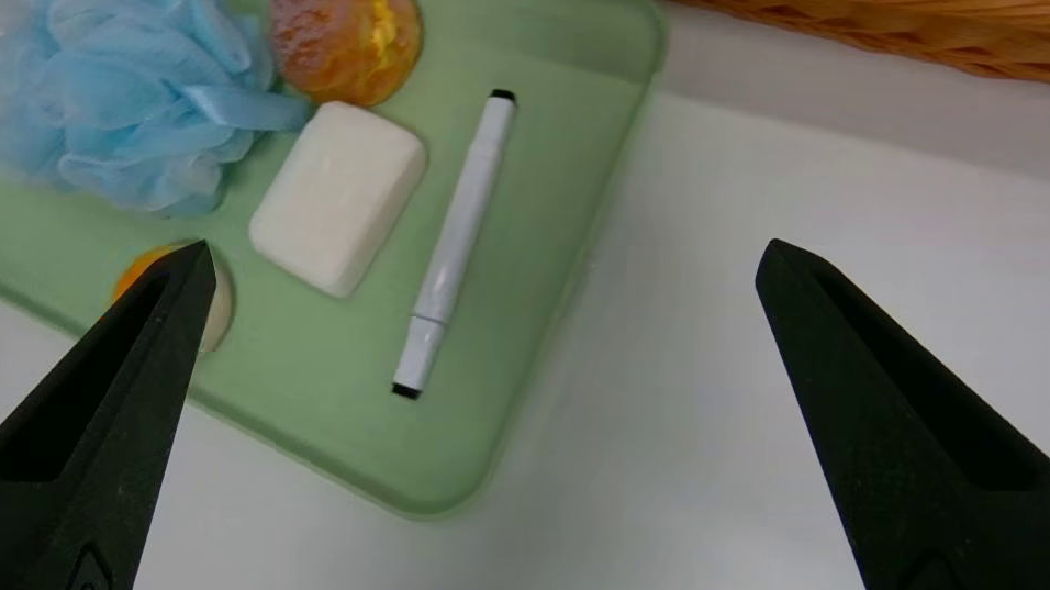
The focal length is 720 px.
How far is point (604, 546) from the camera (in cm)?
29.4
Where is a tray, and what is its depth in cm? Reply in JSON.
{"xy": [550, 35], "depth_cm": 35.6}
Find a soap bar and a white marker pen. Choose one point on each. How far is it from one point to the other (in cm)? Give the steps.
Soap bar: at (355, 165), depth ≈ 34.1 cm
White marker pen: at (487, 148), depth ≈ 33.6 cm
Offset across the image ≈ 6.3 cm
Depth offset = 34.1 - 33.6 = 0.5 cm
Total distance = √(offset across the image² + depth offset²) = √(6.3² + 0.5²) = 6.3 cm
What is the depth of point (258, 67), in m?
0.355
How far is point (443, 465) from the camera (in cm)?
32.2
